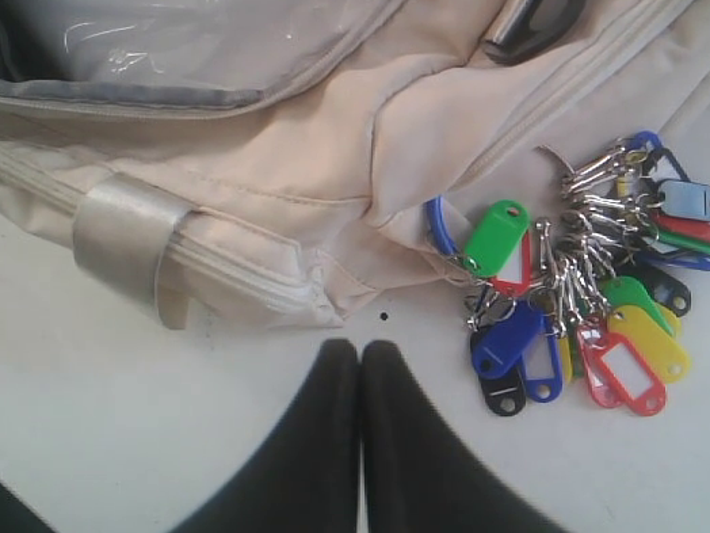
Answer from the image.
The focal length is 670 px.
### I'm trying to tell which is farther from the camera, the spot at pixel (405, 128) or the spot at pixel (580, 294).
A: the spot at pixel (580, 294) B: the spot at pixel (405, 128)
A

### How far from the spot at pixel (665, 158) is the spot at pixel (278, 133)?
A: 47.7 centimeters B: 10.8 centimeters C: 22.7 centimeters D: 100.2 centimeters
C

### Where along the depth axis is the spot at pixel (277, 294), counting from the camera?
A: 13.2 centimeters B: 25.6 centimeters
B

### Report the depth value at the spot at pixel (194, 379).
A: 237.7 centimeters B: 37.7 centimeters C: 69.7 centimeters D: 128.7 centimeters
B

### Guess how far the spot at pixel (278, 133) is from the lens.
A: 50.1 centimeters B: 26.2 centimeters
B

